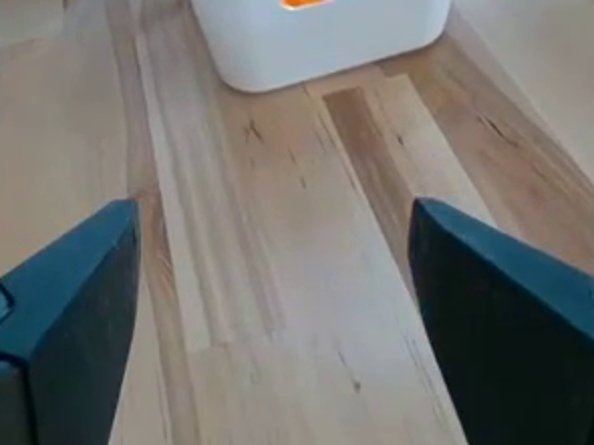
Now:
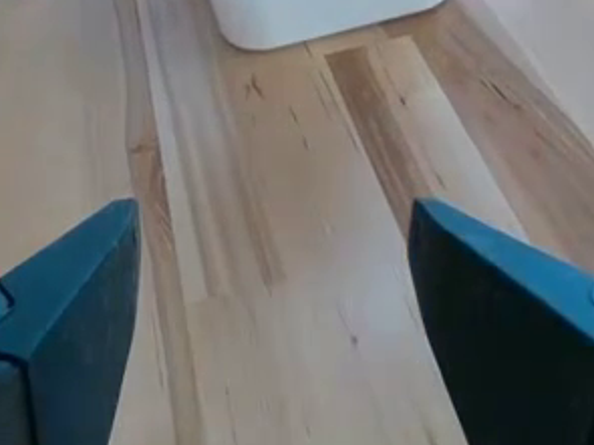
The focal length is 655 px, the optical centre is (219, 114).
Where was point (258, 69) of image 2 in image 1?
[256, 112]
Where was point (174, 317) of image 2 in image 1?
[177, 366]
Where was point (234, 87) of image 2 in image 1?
[233, 130]
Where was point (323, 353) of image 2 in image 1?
[326, 401]
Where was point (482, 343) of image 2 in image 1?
on the gripper
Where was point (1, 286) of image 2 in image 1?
on the gripper
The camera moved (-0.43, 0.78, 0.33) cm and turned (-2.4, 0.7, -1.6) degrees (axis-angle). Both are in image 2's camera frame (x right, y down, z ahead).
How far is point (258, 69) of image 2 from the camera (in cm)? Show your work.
In image 1: (256, 112)
Lens distortion: small
Without the rotation = (256, 112) rotated by (2.4, -0.7, 1.6) degrees = (248, 85)
Parallax in y = 85 - 69 = 16 px
Pixels from centre = 85 - 114 = -29 px
Depth = (focal length * move down - pixels from centre * move ahead) / parallax = (655 * 0.78 - (-29) * 0.33) / 16 = (510.9 - (-9.57)) / 16 = 520.47 / 16 = 32.5 cm
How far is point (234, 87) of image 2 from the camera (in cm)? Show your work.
In image 1: (233, 130)
Lens distortion: small
Without the rotation = (233, 130) rotated by (2.4, -0.7, 1.6) degrees = (225, 103)
Parallax in y = 103 - 87 = 16 px
Pixels from centre = 103 - 114 = -11 px
Depth = (focal length * move down - pixels from centre * move ahead) / parallax = (655 * 0.78 - (-11) * 0.33) / 16 = (510.9 - (-3.63)) / 16 = 514.53 / 16 = 32.2 cm
